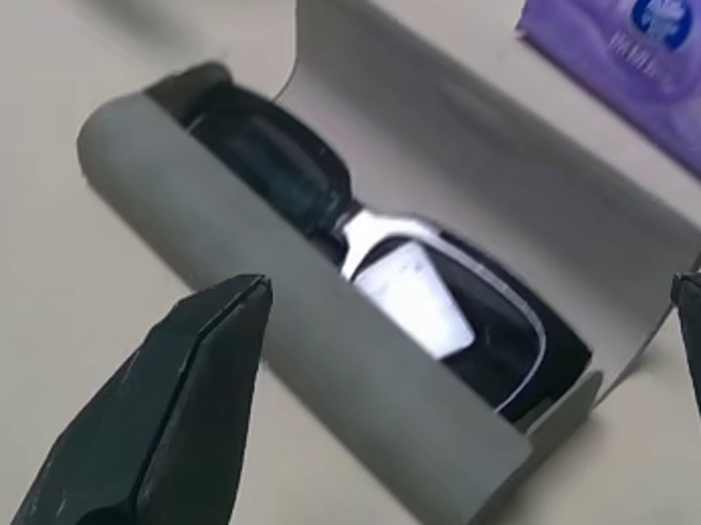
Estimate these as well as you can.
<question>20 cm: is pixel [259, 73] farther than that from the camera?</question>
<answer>Yes.</answer>
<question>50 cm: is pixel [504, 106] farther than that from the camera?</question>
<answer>No.</answer>
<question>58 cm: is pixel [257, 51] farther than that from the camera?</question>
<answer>No.</answer>
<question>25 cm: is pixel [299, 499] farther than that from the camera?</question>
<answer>No.</answer>
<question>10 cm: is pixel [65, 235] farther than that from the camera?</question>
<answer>Yes.</answer>
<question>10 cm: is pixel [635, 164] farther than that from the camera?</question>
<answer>Yes.</answer>
